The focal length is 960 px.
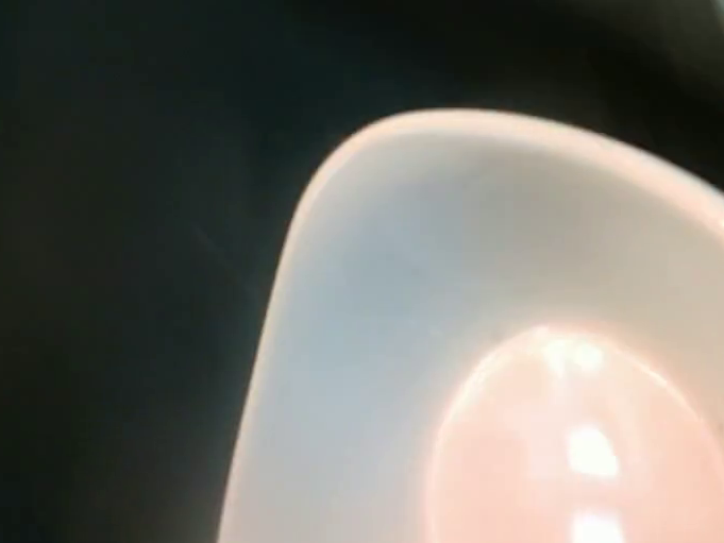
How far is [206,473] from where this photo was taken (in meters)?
0.291

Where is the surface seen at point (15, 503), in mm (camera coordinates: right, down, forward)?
(-104, 70, 301)

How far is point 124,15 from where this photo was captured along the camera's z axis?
0.328 meters

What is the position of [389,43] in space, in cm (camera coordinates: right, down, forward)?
(0.9, -7.0, 30.3)

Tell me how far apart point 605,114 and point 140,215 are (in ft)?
0.478

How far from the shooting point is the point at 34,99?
0.328 metres

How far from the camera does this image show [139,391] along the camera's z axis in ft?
0.983

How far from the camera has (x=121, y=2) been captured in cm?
33.0

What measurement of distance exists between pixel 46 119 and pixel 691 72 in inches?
7.95

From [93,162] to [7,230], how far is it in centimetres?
3.4

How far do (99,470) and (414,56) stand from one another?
0.157m

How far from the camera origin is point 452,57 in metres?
0.296

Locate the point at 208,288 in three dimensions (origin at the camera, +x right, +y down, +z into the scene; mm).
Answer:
(-46, 5, 301)

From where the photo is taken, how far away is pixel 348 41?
1.011ft

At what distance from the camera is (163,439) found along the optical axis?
296 millimetres

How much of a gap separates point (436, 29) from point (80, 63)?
116 millimetres

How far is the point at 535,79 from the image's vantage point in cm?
28.9
